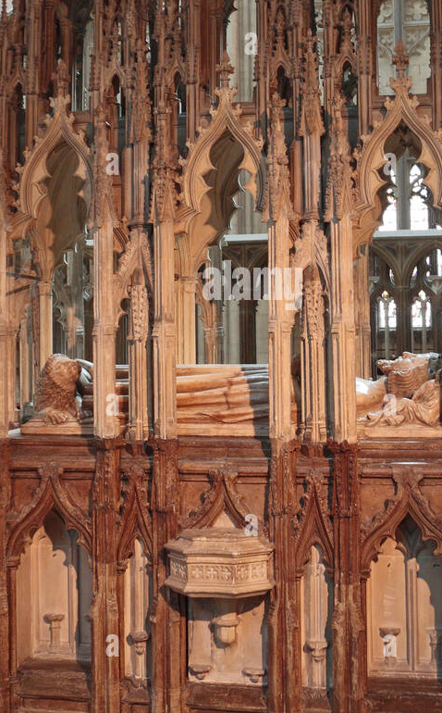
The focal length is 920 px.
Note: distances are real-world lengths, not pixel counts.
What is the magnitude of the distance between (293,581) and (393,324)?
1295cm

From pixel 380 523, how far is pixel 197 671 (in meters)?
1.76

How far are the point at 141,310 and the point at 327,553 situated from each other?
215 centimetres

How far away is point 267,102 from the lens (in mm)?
6534

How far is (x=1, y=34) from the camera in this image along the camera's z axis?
7.10 meters

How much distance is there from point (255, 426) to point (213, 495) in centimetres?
59

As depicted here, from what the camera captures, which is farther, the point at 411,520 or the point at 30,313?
the point at 30,313

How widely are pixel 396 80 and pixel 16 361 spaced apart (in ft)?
13.1

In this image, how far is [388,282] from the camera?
1159cm

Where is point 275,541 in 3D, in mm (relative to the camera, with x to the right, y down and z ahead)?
(375, 1270, 6372)

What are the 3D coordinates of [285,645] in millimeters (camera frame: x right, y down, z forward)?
(444, 1983, 6368)

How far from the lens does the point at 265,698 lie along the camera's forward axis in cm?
654

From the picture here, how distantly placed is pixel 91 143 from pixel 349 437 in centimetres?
289

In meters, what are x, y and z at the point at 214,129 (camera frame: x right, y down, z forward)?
(-0.05, -1.65, 6.62)

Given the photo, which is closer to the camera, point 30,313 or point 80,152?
point 80,152

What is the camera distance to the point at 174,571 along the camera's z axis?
637cm

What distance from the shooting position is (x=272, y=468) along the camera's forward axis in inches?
251

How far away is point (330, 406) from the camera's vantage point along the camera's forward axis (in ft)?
21.1

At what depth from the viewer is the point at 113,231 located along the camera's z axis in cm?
671

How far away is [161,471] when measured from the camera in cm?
654

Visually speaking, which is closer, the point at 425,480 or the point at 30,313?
the point at 425,480
